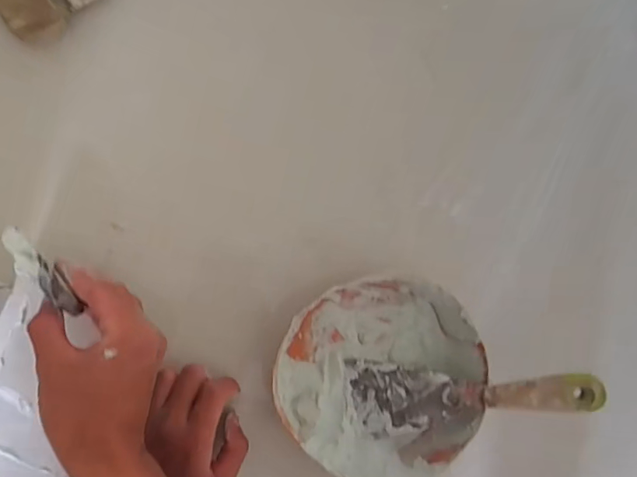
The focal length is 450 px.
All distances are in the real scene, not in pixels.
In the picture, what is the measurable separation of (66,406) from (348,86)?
13.93 inches

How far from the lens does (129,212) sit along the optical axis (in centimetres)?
38.6

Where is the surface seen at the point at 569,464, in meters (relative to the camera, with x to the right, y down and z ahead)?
(0.256, 0.233, 0.452)

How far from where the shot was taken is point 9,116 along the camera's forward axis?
0.349 meters

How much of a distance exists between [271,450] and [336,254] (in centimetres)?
19.1

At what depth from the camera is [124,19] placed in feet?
1.211

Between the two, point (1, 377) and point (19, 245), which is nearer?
point (19, 245)

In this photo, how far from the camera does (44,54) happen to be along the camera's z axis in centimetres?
34.6

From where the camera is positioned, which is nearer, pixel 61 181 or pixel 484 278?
pixel 61 181

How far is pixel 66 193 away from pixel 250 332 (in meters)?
0.201

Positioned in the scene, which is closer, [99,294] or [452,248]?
[99,294]

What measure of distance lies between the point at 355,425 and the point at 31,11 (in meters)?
0.412

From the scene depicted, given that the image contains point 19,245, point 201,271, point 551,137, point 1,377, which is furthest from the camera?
point 551,137

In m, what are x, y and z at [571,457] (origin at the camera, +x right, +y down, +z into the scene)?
(0.257, 0.225, 0.452)

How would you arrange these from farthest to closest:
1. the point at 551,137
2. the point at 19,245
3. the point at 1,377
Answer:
the point at 551,137 > the point at 1,377 > the point at 19,245

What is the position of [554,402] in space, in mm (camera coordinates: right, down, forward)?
(185, 130, 352)

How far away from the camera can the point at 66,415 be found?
0.259 meters

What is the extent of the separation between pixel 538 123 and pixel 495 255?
0.155 m

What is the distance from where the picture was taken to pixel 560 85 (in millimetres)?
492

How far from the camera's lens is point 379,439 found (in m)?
0.375

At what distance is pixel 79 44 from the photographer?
354 mm

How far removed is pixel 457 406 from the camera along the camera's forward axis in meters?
0.375

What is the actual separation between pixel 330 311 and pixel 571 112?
32.1 cm
